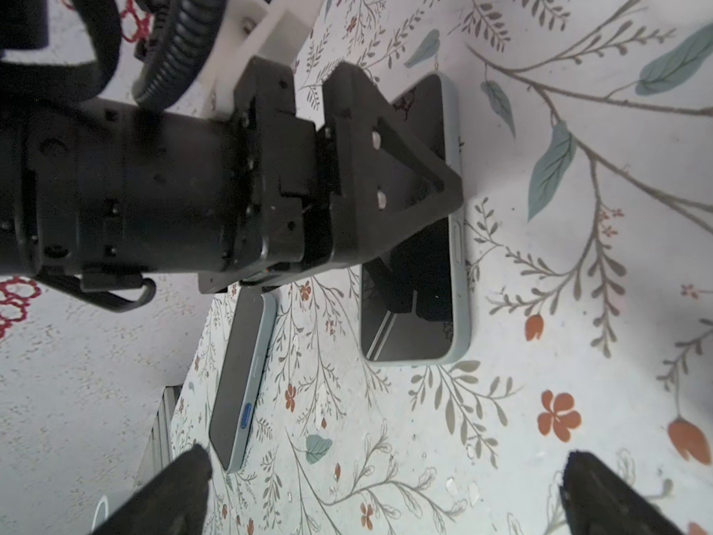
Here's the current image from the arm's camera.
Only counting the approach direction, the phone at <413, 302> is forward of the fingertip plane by 11 centimetres.
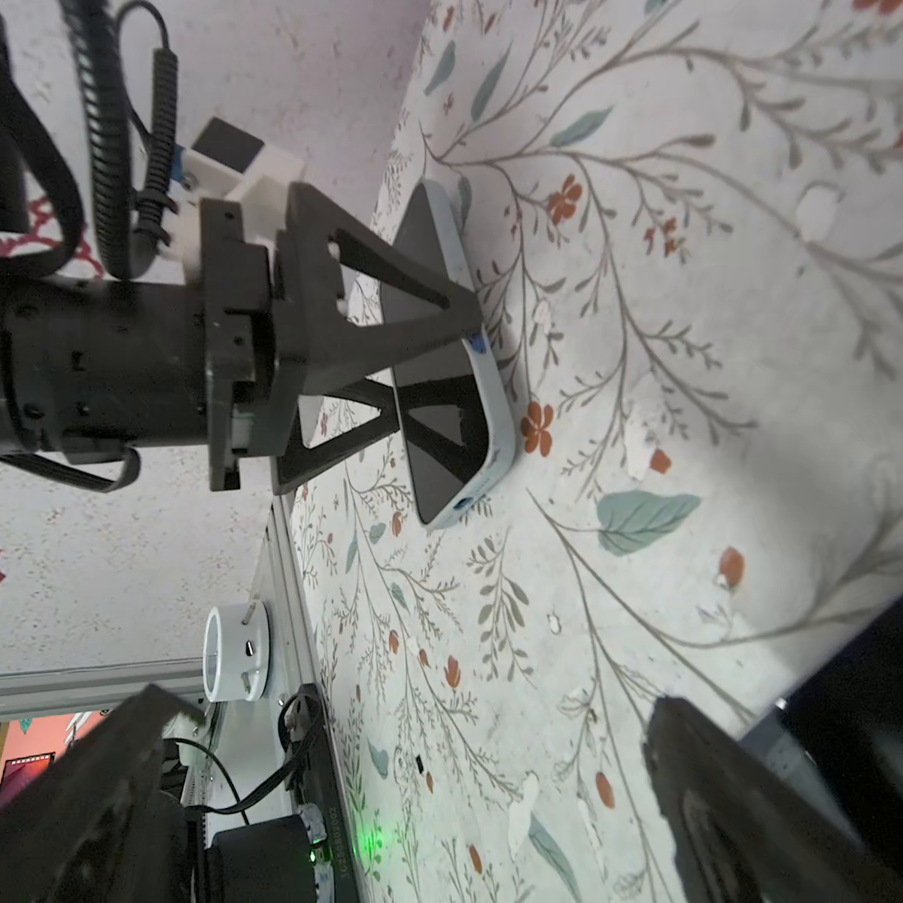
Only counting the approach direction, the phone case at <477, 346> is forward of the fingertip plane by 13 centimetres.
